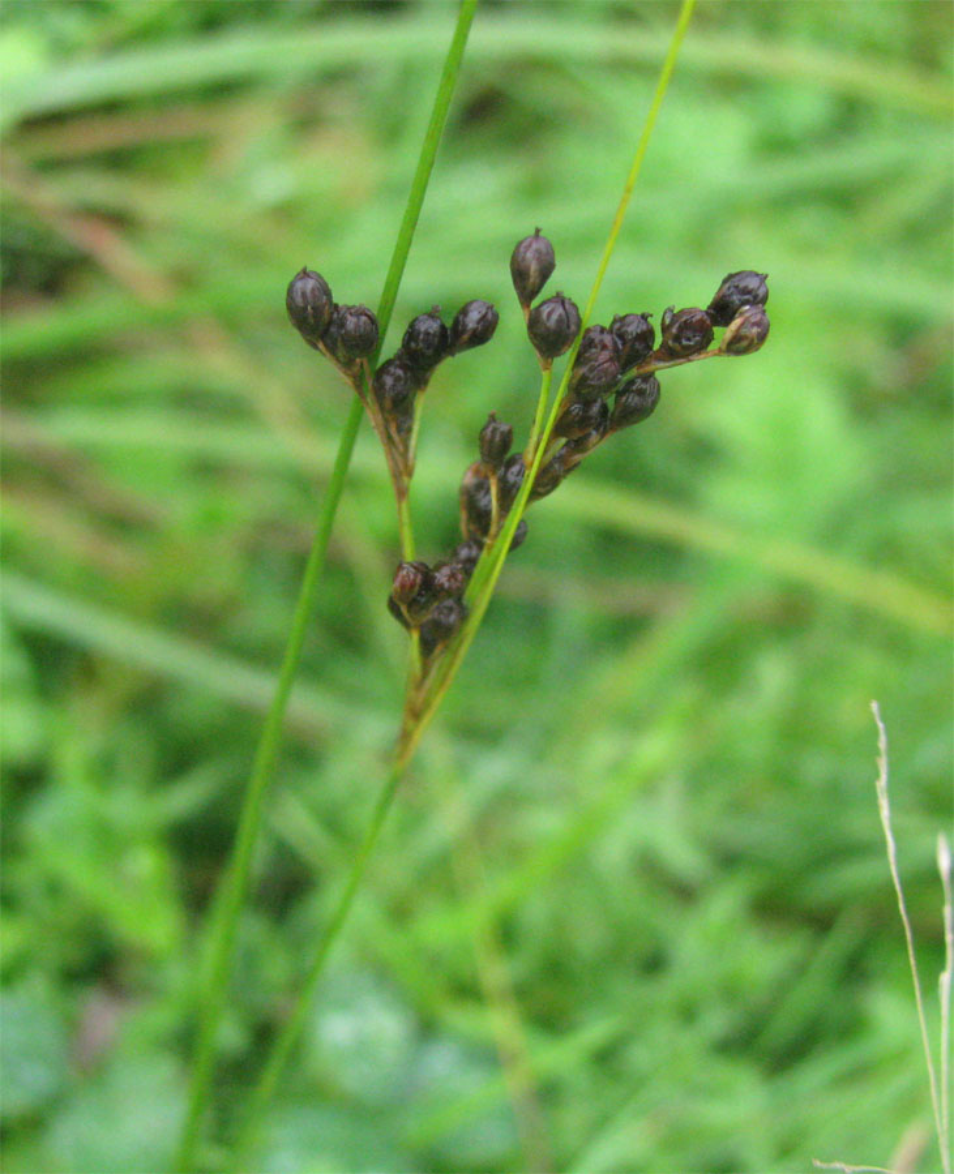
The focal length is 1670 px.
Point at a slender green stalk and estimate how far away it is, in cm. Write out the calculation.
Location: (440, 673)
Opposite edges: (236, 1158), (691, 0)
Size in the image = sqrt((691 - 236)**2 + (1158 - 0)**2) = 1244 px
Actual size ~ 5.8 cm
Depth = focal length * actual size / size in the image = 1670 * 5.8 / 1244 = 7.8 cm
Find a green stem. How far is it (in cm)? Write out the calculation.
Location: (313, 976)
Opposite edges: (235, 1168), (400, 761)
Size in the image = sqrt((400 - 235)**2 + (1168 - 761)**2) = 439 px
Actual size ~ 2.2 cm
Depth = focal length * actual size / size in the image = 1670 * 2.2 / 439 = 8.4 cm
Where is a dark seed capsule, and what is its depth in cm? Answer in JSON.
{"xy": [531, 266], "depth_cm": 7.1}
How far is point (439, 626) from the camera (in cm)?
7.3
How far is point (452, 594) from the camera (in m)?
0.073
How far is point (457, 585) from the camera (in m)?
0.073
